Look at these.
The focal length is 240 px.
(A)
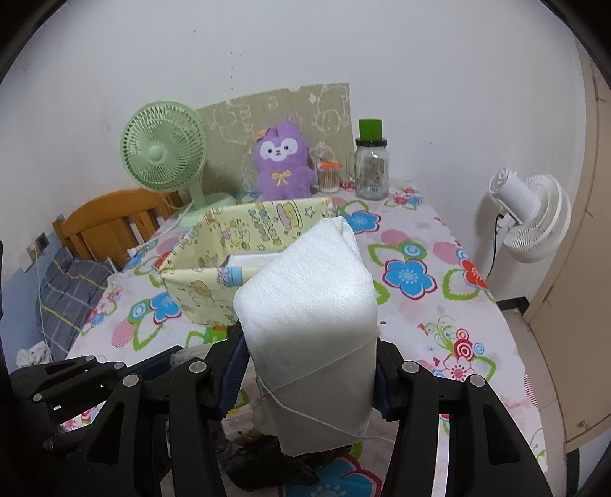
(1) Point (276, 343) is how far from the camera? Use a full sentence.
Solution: From the lens, point (276, 343) is about 8.5 cm away.
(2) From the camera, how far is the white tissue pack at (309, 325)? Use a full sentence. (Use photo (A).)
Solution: The white tissue pack at (309, 325) has a depth from the camera of 8.3 cm.
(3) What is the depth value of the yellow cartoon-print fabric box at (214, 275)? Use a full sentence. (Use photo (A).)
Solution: Looking through the camera, the yellow cartoon-print fabric box at (214, 275) is about 21.9 cm away.
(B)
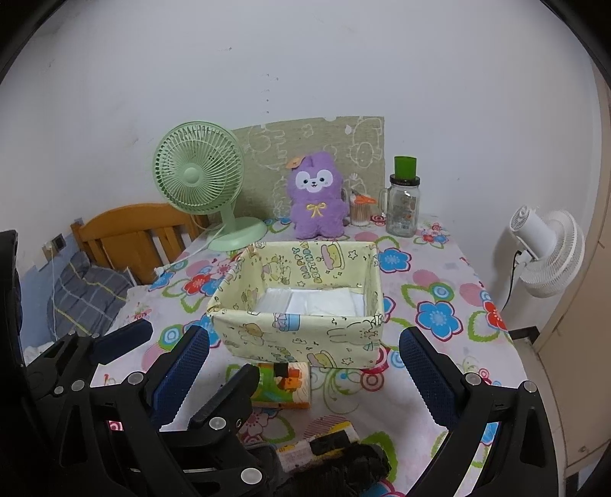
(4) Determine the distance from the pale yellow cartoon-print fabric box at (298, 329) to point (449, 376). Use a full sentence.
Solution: Taking depth into account, the pale yellow cartoon-print fabric box at (298, 329) and point (449, 376) are 17.7 cm apart.
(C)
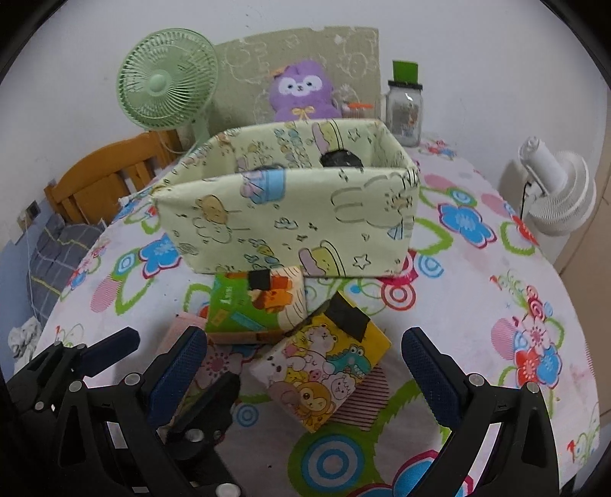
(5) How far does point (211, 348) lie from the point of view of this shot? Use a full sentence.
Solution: The depth of point (211, 348) is 16.5 cm.
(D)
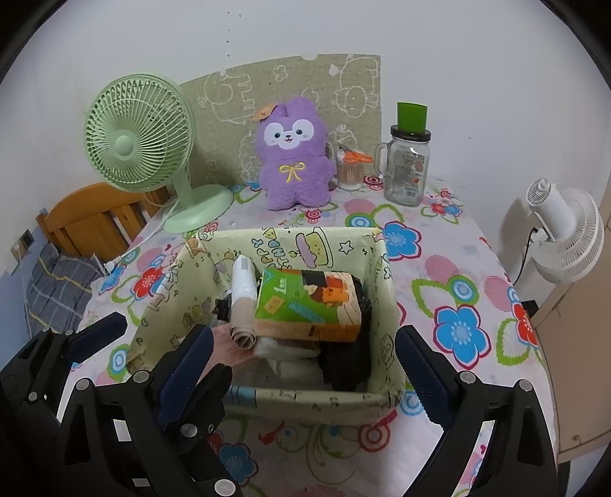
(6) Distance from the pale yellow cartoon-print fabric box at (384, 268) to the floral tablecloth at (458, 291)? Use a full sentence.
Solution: Measured point to point, the floral tablecloth at (458, 291) and the pale yellow cartoon-print fabric box at (384, 268) are 16.7 cm apart.
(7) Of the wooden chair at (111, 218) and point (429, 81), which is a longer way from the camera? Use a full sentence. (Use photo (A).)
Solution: Checking the wooden chair at (111, 218) against point (429, 81), the farther from the camera turns out to be the wooden chair at (111, 218).
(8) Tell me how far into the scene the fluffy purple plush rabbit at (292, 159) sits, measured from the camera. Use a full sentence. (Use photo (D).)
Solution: The fluffy purple plush rabbit at (292, 159) is at a depth of 38.0 cm.
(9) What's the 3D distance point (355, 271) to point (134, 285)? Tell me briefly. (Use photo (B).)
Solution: Straight-line distance, point (355, 271) to point (134, 285): 98.7 cm.
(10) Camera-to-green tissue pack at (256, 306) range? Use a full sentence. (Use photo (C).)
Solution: The green tissue pack at (256, 306) is at a depth of 15.7 cm.
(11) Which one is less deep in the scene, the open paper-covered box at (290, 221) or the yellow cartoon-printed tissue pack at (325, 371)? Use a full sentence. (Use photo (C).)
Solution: The nearer to the camera, of the open paper-covered box at (290, 221) and the yellow cartoon-printed tissue pack at (325, 371), is the yellow cartoon-printed tissue pack.
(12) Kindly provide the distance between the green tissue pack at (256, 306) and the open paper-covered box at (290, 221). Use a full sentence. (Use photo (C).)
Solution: A string stretched from the green tissue pack at (256, 306) to the open paper-covered box at (290, 221) would measure 6.2 cm.
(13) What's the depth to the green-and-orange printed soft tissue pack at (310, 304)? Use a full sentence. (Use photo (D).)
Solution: Seen from the camera, the green-and-orange printed soft tissue pack at (310, 304) lies at a depth of 15.6 cm.
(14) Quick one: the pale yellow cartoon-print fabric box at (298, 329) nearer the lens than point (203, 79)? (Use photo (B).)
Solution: Yes.
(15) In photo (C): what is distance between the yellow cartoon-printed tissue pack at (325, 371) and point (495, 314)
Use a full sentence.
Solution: As the crow flies, the yellow cartoon-printed tissue pack at (325, 371) to point (495, 314) is 15.8 cm.
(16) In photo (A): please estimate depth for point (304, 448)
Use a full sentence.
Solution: Relative to the camera, point (304, 448) sits at a depth of 8.9 cm.
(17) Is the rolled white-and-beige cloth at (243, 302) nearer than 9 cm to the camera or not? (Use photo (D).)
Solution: No.
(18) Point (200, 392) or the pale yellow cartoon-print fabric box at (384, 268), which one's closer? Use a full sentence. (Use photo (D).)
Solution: Of the pale yellow cartoon-print fabric box at (384, 268) and point (200, 392), the one in front from the camera's view is point (200, 392).
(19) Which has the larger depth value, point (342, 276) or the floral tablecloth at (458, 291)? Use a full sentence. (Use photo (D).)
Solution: Between point (342, 276) and the floral tablecloth at (458, 291), the greater distance from the camera belongs to the floral tablecloth at (458, 291).
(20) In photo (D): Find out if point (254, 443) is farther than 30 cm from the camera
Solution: No.
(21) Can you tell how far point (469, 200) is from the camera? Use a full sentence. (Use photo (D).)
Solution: The depth at point (469, 200) is 51.2 cm.
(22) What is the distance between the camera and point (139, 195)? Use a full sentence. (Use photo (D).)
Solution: The depth of point (139, 195) is 52.6 cm.
